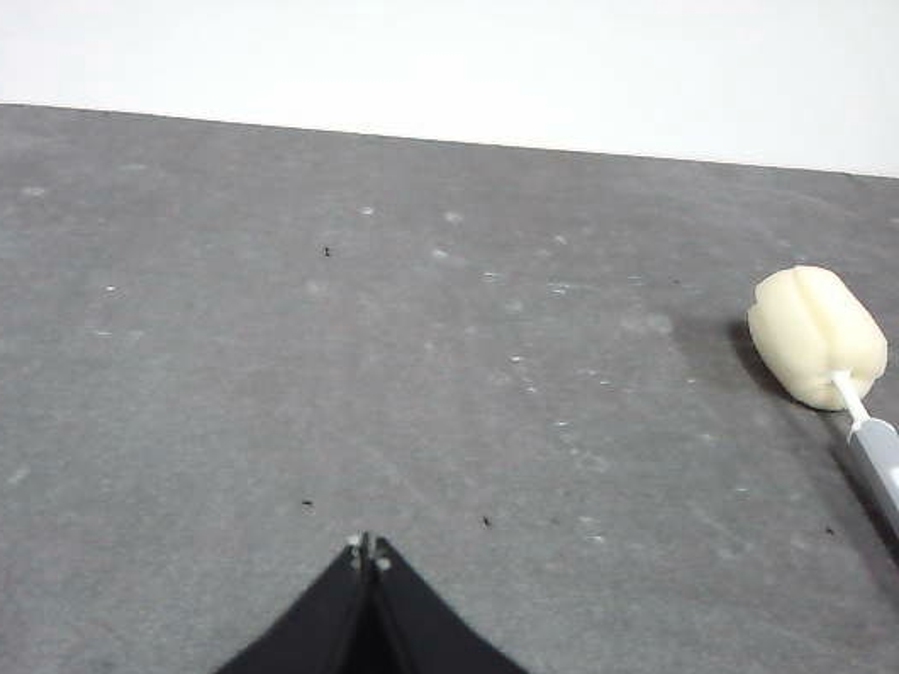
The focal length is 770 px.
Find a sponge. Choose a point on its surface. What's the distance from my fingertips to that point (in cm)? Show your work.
Where the fingertips would meet: pixel (375, 593), depth: about 12.3 cm
Sponge: pixel (809, 326), depth: about 38.9 cm
Ahead = object depth - fingertip depth = 38.9 - 12.3 = 26.6 cm
Right of the fingertips: about 22.0 cm
Down from the fingertips: about -7.1 cm
Total distance = sqrt(ahead^2 + right^2 + down^2) = sqrt(26.6^2 + 22.0^2 + (-7.1)^2) = 35.2 cm
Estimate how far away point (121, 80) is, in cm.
69.0
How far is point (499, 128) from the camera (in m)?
0.717
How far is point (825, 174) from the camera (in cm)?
74.4
